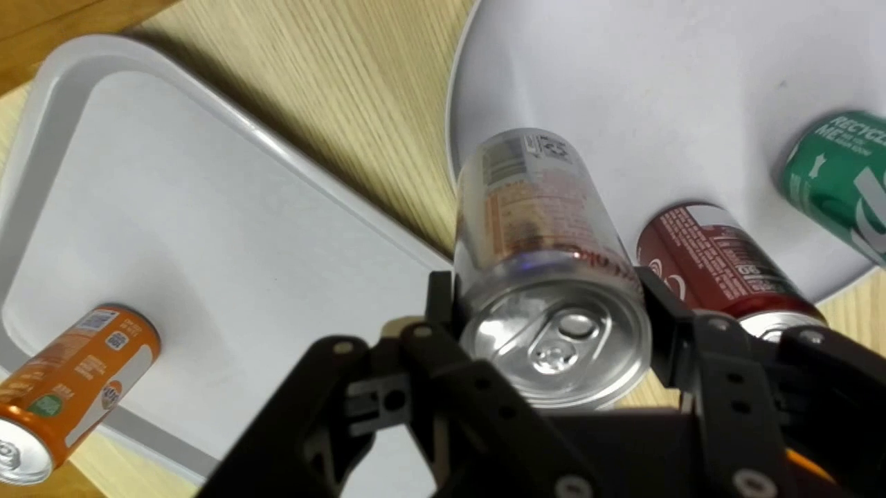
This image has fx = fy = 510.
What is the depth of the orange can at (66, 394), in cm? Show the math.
Real size ≈ 5.4 cm
Edges: (29, 360), (98, 423)
Size in pixels = √((98 - 29)² + (423 - 360)²) = 93 px
Depth = focal length × real size / size in pixels = 510 × 5.4 / 93 = 29.6 cm
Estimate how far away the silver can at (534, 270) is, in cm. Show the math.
Real size ≈ 4.9 cm
Edges: (455, 279), (629, 260)
Size in pixels = √((629 - 455)² + (279 - 260)²) = 175 px
Depth = focal length × real size / size in pixels = 510 × 4.9 / 175 = 14.3 cm
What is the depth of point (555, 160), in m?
0.181
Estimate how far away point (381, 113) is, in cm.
28.3
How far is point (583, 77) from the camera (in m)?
0.262
